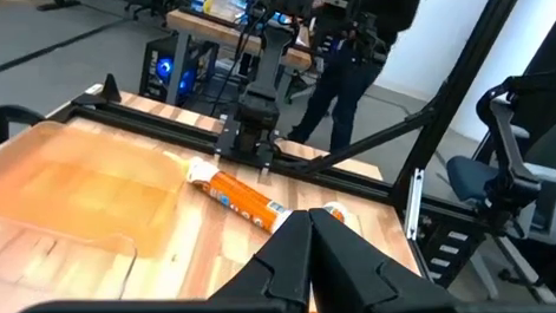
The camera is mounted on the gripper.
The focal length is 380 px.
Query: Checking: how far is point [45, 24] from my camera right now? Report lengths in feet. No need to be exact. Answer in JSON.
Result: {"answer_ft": 12}
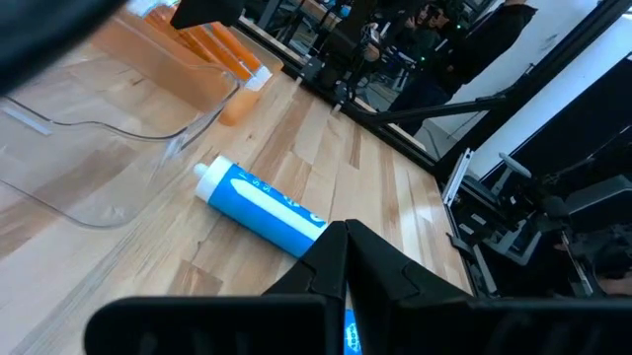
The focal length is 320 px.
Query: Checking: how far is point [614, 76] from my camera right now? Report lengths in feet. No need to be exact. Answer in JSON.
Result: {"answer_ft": 7}
